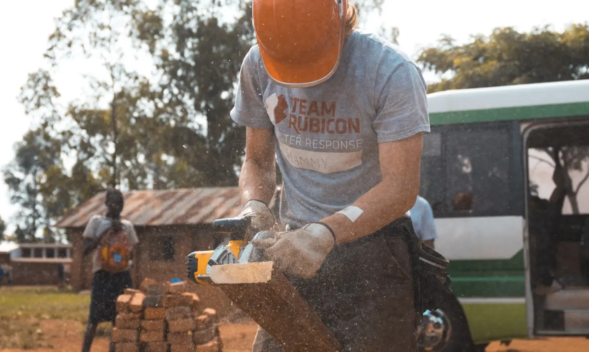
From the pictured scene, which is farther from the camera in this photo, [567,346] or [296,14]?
[567,346]

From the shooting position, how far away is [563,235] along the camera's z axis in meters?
7.24

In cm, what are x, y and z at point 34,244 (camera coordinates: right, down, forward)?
(-1860, 492, 5116)

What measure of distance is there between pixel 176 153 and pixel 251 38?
5169 millimetres

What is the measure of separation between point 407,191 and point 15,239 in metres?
73.2

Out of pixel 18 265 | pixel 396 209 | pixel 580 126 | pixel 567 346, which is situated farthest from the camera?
pixel 18 265

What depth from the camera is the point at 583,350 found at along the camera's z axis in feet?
25.7

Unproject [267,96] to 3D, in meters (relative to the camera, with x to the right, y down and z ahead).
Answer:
(-0.09, -0.26, 2.36)

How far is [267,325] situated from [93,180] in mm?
29093

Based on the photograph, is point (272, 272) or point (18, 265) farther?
point (18, 265)

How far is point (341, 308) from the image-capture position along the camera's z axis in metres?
2.18

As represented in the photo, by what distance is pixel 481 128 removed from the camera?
21.2 ft

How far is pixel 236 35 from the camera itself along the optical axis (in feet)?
79.0

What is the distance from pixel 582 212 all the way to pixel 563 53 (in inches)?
407

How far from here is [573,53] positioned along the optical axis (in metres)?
16.3

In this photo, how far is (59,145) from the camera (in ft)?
99.8

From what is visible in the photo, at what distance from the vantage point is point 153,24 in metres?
26.0

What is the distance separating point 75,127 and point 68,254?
23.4 meters

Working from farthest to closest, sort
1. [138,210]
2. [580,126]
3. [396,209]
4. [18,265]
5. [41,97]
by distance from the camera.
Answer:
[18,265] > [41,97] > [138,210] > [580,126] > [396,209]

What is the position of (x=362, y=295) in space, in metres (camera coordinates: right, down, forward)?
(0.21, 0.36, 2.16)

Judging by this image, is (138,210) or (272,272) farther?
(138,210)

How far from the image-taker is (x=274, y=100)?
2.33m

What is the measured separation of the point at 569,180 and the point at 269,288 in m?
6.21
